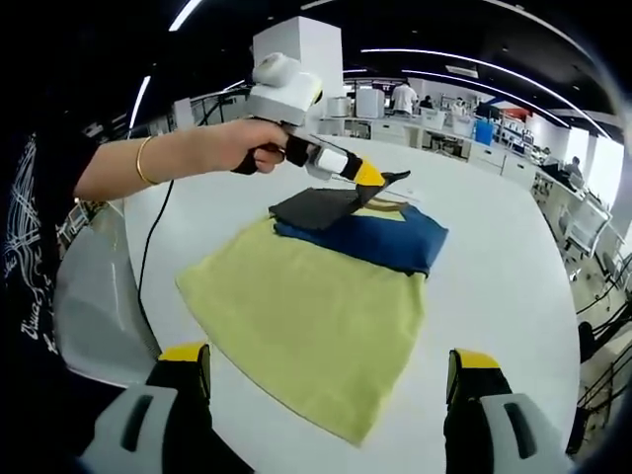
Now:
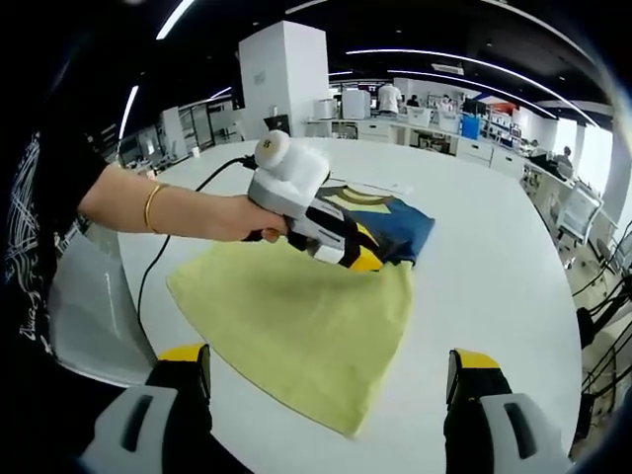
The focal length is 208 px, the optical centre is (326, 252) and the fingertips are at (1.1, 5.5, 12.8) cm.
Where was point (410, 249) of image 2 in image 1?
[423, 260]
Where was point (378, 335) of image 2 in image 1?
[389, 347]
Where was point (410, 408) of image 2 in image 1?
[415, 418]
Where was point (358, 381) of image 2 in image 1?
[368, 392]
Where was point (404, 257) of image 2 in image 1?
[417, 268]
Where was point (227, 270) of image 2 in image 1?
[239, 269]
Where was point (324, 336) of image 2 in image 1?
[336, 345]
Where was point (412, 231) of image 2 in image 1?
[426, 241]
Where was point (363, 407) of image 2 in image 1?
[372, 417]
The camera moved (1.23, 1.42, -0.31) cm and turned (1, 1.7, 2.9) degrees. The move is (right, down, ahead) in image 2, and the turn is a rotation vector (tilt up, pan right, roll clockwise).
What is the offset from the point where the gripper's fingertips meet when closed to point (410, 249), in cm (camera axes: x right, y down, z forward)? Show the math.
In image 1: (423, 260)
Lens distortion: small
Without the rotation = (423, 260) rotated by (-1, -1.7, -2.9) degrees = (416, 259)
Parallax in y = 259 - 249 = 10 px
Pixels from centre = 259 - 252 = 7 px
Depth = (focal length × move down - pixels from centre × move ahead) / parallax = (208 × 1.42 - 7 × (-0.31)) / 10 = (295.36 - (-2.17)) / 10 = 297.53 / 10 = 29.8 cm
Right of the camera ≈ 12.7 cm
Down from the camera ≈ -0.5 cm
From the fingertips = (right, down, depth) - fingertips = (12.7, -0.5, 29.8) - (1.1, 5.5, 12.8) = (11.6, -6.0, 17.0) cm
Between the fingers? no
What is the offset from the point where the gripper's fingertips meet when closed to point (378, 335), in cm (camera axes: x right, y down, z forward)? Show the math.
In image 1: (389, 347)
Lens distortion: too large to triangulate
Estimated depth ≈ 21.0 cm
Right of the camera ≈ 5.7 cm
Down from the camera ≈ 9.1 cm
From the fingertips = (right, down, depth) - fingertips = (5.7, 9.1, 21.0) - (1.1, 5.5, 12.8) = (4.6, 3.6, 8.2) cm
Between the fingers? no
